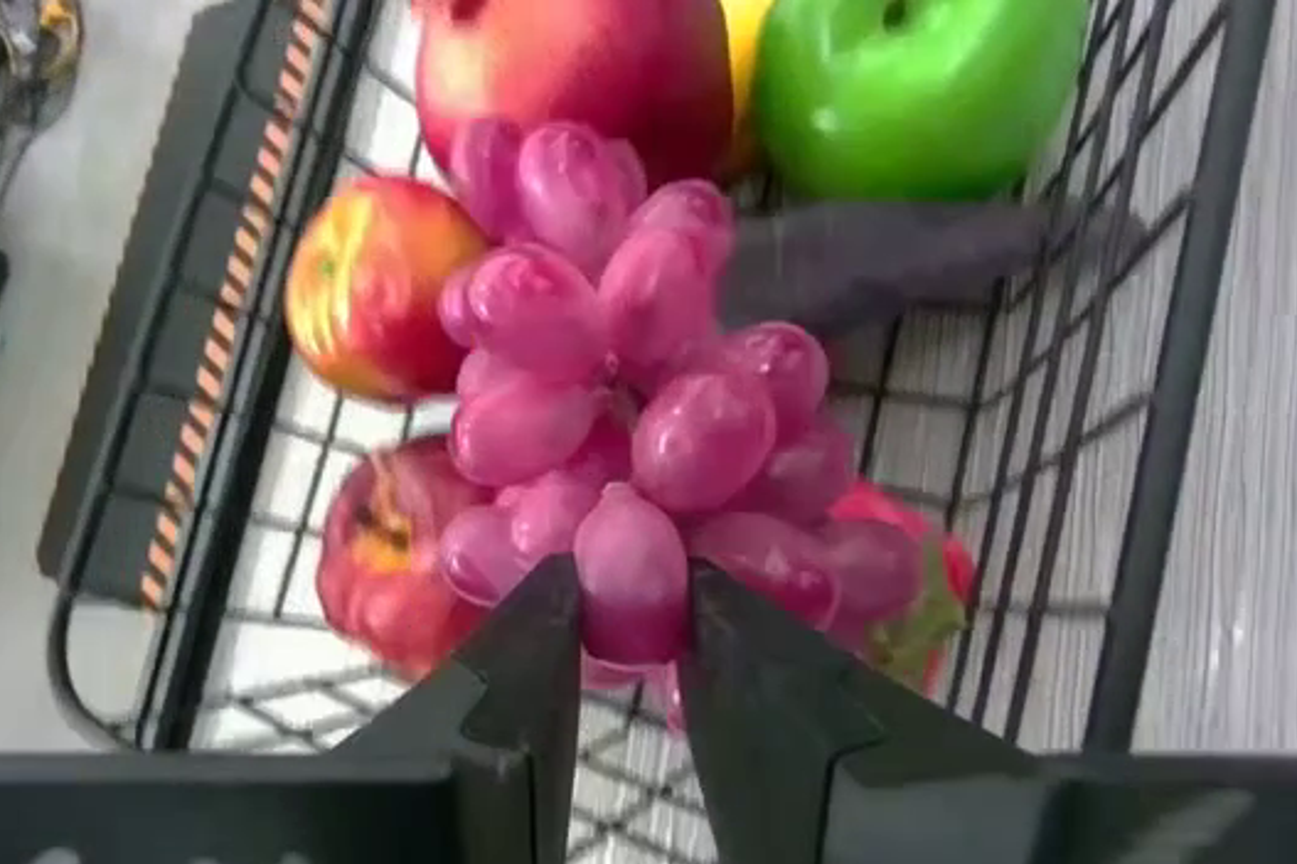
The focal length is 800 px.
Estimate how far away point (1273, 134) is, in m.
0.200
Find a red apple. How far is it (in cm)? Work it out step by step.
Position in the image: (392, 604)
Endpoints: (395, 667), (409, 441)
Apparent span = sqrt((409 - 395)**2 + (667 - 441)**2) = 226 px
True span ~ 5.7 cm
Depth = focal length * true span / apparent span = 800 * 5.7 / 226 = 20.2 cm
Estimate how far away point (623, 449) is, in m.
0.106
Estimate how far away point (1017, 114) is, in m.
0.181
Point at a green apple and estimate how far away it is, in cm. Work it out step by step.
Position in the image: (911, 87)
Endpoints: (754, 99), (1066, 99)
Apparent span = 1066 - 754 = 312 px
True span ~ 7.2 cm
Depth = focal length * true span / apparent span = 800 * 7.2 / 312 = 18.5 cm
